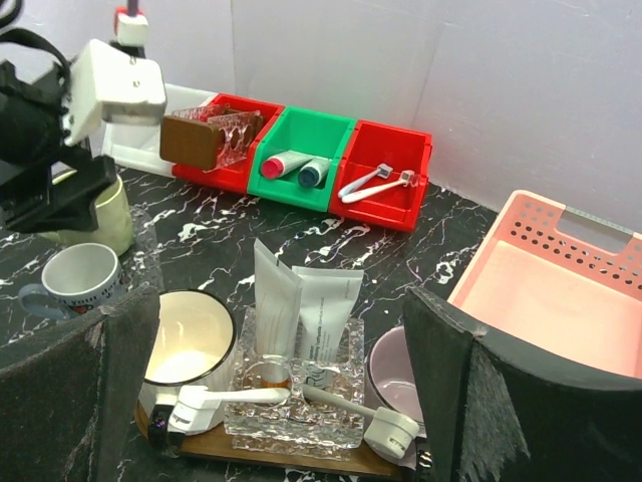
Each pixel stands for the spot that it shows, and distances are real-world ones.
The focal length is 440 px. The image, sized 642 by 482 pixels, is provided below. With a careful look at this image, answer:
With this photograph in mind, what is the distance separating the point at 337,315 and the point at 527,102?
46.4 centimetres

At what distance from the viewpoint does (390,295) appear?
0.54 m

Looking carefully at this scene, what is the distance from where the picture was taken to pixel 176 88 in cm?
73.9

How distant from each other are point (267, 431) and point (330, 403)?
0.05m

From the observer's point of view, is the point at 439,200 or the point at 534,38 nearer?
the point at 534,38

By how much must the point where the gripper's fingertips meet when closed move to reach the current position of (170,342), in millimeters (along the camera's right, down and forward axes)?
(-100, 58, 175)

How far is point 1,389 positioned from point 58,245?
0.56 meters

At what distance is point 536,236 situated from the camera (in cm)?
60.1

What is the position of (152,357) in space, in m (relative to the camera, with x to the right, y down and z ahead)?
(-0.122, 0.085, 0.309)

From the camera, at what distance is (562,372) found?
7.5 centimetres

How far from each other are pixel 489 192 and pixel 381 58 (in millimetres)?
272

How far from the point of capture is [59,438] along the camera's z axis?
0.276 ft

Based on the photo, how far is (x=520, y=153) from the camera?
0.65 metres

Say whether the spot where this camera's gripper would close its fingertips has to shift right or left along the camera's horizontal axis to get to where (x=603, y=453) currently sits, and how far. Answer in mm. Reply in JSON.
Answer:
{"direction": "right", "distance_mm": 51}

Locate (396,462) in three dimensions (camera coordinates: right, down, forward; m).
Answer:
(0.054, 0.158, 0.311)

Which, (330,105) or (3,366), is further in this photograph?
(330,105)

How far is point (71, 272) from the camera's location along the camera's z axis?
16.49 inches

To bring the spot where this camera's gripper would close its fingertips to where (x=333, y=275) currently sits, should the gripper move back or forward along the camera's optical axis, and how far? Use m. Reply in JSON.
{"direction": "forward", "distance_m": 0.152}

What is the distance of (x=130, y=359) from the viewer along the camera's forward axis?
4.75 inches

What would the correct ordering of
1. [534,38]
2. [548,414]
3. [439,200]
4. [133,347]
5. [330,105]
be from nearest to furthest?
[548,414]
[133,347]
[534,38]
[439,200]
[330,105]

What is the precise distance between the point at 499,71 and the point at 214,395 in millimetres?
576

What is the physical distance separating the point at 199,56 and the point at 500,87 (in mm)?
530

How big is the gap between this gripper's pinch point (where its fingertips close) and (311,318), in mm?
178

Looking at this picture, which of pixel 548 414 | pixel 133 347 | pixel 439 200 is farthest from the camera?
pixel 439 200

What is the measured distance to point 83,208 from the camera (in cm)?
33.3

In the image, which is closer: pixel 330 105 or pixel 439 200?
pixel 439 200

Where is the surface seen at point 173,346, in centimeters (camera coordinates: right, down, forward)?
(-11.2, 8.0, 32.1)
